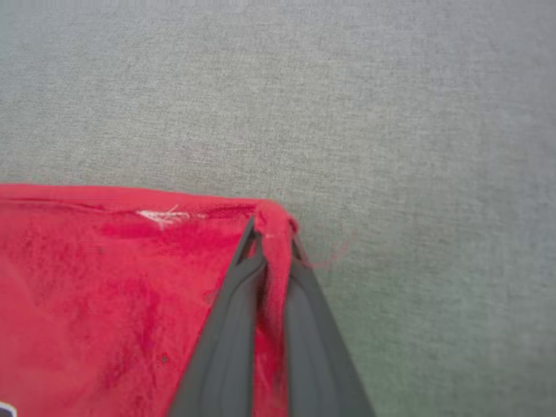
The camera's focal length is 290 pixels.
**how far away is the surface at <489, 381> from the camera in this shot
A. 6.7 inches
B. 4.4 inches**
B

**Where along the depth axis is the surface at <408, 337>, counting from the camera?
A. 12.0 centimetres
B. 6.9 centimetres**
A

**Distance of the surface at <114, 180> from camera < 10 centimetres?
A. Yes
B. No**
B

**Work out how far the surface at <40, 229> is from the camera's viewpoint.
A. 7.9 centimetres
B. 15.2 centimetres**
B

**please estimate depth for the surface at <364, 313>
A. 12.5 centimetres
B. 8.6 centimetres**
A

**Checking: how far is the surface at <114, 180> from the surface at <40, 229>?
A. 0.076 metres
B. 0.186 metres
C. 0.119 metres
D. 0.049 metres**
D

